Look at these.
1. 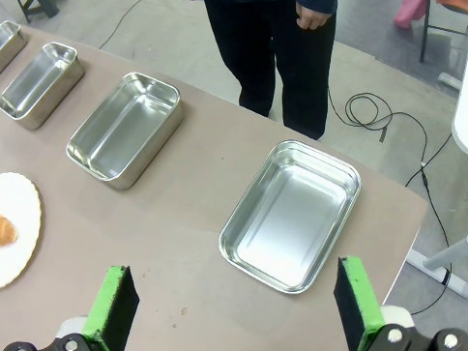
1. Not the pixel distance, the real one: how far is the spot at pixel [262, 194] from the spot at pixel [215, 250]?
10.1 cm
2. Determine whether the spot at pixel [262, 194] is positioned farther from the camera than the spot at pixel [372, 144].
No
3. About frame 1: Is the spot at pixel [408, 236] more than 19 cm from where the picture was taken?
Yes
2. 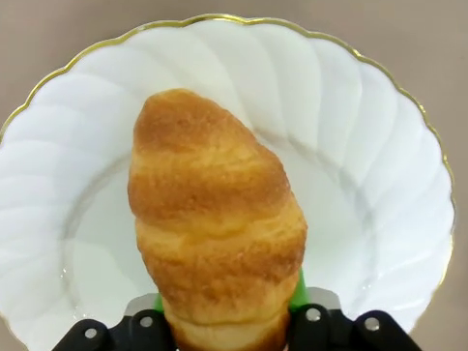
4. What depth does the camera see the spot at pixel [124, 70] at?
10.4 cm
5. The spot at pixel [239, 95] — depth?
11.3 cm
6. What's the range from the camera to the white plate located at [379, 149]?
12.5 cm
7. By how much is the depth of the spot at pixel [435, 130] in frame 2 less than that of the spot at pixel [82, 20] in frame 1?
206.0 cm
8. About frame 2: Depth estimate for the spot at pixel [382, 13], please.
11.5 cm
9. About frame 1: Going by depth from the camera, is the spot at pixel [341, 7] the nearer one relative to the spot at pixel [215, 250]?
No
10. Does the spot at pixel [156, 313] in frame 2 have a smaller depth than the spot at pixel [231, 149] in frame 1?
Yes
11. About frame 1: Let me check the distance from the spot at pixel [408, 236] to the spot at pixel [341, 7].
187.6 cm
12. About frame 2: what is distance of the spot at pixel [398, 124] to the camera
12.0 cm
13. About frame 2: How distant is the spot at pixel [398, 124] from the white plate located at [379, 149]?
1.2 cm
